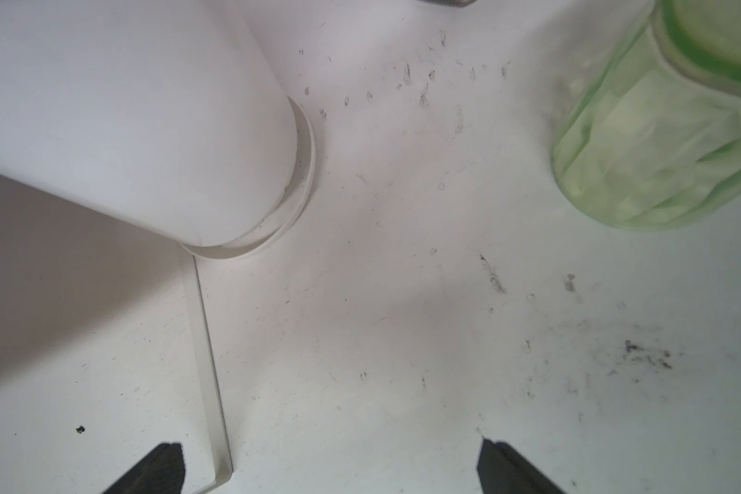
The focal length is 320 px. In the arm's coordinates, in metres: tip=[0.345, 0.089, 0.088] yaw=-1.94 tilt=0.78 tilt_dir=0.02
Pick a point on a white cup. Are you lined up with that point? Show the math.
White cup: at (97, 122)
Where the gripper would land, going straight down: (383, 418)
Gap right in the image ≈ -0.060 m
Gap up in the image ≈ 0.091 m
Image right, in the arm's axes = (cos(yaw), sin(yaw)) = (cos(-1.94), sin(-1.94)) = (-0.361, -0.933)
Image up, in the arm's axes = (-sin(yaw), cos(yaw)) = (0.933, -0.361)
Move = gap right · image right + gap up · image up = -0.060 · (-0.361, -0.933) + 0.091 · (0.933, -0.361) = (0.107, 0.023) m
Goal = tip + move = (0.345, 0.089) + (0.107, 0.023) = (0.452, 0.112) m
Length of the move = √(0.107² + 0.023²) = 0.109 m
Lined up (within 0.02 m)? 0.109 ≥ 0.02, so no
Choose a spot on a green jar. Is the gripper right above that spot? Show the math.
Green jar: at (657, 122)
Where the gripper would land, going straight down: (383, 418)
Gap right in the image ≈ 0.105 m
Gap up in the image ≈ 0.100 m
Image right, in the arm's axes = (cos(yaw), sin(yaw)) = (cos(-1.94), sin(-1.94)) = (-0.361, -0.933)
Image up, in the arm's axes = (-sin(yaw), cos(yaw)) = (0.933, -0.361)
Move = gap right · image right + gap up · image up = 0.105 · (-0.361, -0.933) + 0.100 · (0.933, -0.361) = (0.055, -0.134) m
Goal = tip + move = (0.345, 0.089) + (0.055, -0.134) = (0.400, -0.045) m
Length of the move = √(0.055² + (-0.134)²) = 0.145 m
Lined up (within 0.02 m)? 0.145 ≥ 0.02, so no
